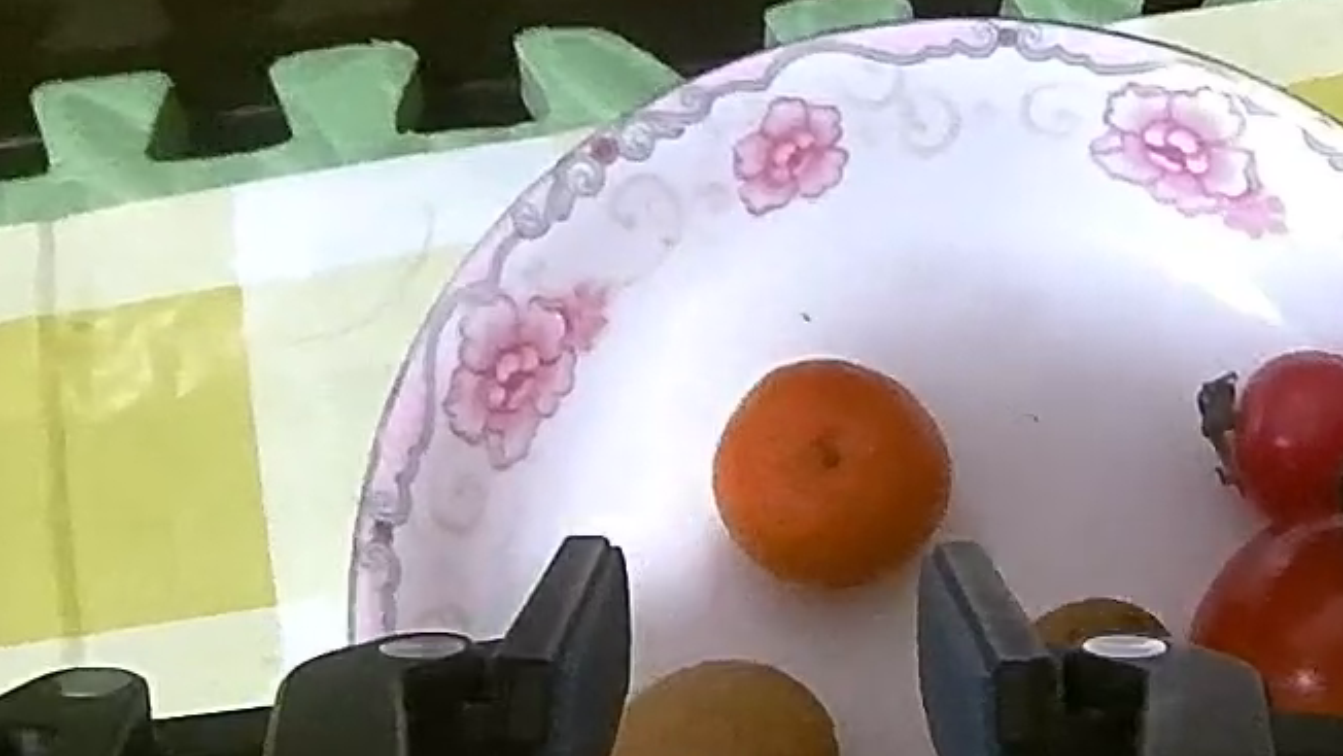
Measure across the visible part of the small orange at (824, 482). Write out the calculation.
Physical size ≈ 3.2 cm
Endpoints: (760, 567), (900, 384)
Size in the image = √((900 - 760)² + (567 - 384)²) = 230 px
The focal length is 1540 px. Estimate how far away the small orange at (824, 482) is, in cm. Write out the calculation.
Depth = focal length × physical size / size in the image = 1540 × 3.2 / 230 = 21.4 cm
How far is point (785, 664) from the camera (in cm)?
21.4
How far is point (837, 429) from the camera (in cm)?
20.9
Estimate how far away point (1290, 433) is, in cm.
21.3
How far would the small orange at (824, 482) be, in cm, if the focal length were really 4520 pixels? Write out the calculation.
Depth = focal length × physical size / size in the image = 4520 × 3.2 / 230 = 62.9 cm
